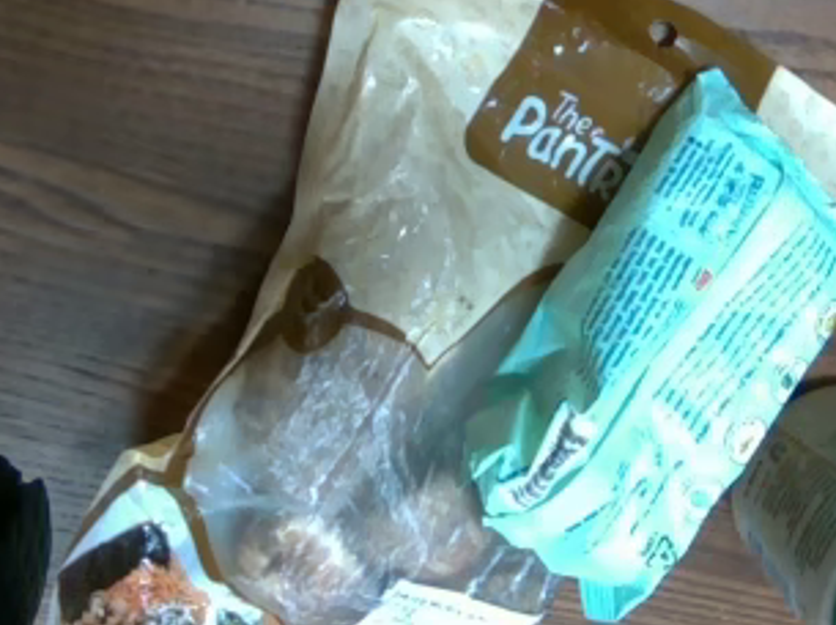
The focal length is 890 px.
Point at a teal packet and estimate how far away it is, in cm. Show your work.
Location: (664, 352)
Opposite edges: (532, 550), (793, 154)
Size in pixels = √((793 − 532)² + (550 − 154)²) = 474 px
Physical size ≈ 11.7 cm
Distance = focal length × physical size / size in pixels = 890 × 11.7 / 474 = 22.0 cm
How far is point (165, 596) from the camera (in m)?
0.226
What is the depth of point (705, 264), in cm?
21.3
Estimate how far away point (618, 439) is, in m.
0.213
